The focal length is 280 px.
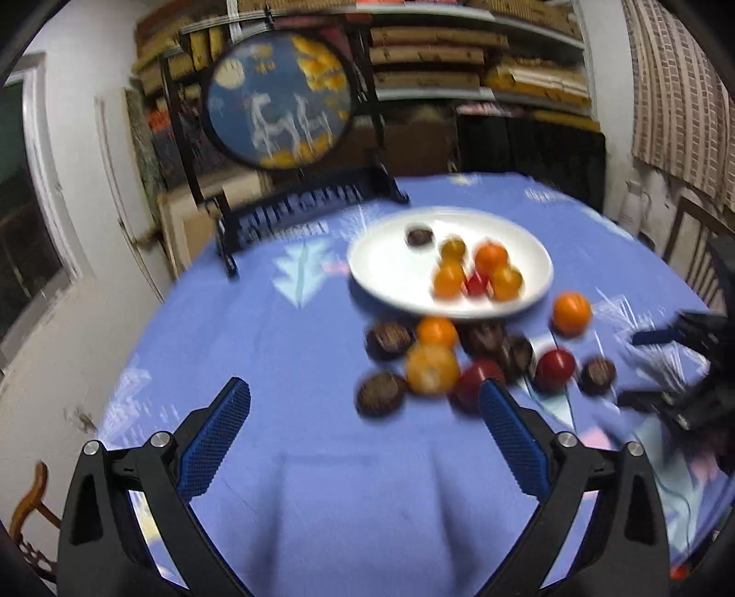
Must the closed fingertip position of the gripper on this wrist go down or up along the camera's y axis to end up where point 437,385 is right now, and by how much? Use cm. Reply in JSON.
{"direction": "down", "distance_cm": 2.7}

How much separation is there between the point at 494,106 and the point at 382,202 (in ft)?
3.487

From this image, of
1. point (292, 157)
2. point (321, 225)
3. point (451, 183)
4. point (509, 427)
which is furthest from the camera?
point (451, 183)

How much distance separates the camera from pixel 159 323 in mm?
336

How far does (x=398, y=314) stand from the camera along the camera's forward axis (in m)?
0.297

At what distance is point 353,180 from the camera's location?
1.807ft

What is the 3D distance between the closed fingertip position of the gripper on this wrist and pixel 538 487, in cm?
9.2

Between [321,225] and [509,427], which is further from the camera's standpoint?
[321,225]

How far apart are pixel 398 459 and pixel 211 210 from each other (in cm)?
45.6

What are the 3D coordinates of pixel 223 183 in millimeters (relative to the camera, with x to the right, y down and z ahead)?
(-649, -548, 1107)

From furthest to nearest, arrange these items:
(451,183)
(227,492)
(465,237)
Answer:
(451,183)
(465,237)
(227,492)

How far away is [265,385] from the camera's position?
0.792ft

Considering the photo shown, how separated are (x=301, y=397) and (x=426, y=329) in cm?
12.3

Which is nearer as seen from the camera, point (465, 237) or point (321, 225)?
point (465, 237)

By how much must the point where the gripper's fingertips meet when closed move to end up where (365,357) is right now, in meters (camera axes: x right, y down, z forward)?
(0.002, 0.017, 0.126)

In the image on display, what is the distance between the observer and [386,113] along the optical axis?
1.098m

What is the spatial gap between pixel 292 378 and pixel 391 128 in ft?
3.897

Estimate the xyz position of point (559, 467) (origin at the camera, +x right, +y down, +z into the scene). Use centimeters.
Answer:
(5.4, 4.6, 5.4)

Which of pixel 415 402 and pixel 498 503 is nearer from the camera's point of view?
pixel 498 503

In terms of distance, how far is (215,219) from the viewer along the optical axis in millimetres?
419

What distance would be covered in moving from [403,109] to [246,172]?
78.0 centimetres

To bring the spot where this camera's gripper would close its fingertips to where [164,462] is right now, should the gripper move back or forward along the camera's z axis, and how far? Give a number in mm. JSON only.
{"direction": "back", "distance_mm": 76}

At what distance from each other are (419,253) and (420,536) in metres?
0.332

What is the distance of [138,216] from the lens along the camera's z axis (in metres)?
1.035

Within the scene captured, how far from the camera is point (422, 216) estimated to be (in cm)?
42.2

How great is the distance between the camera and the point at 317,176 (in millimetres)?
497

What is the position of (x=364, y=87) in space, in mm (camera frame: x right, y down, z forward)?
(2, -444, 461)
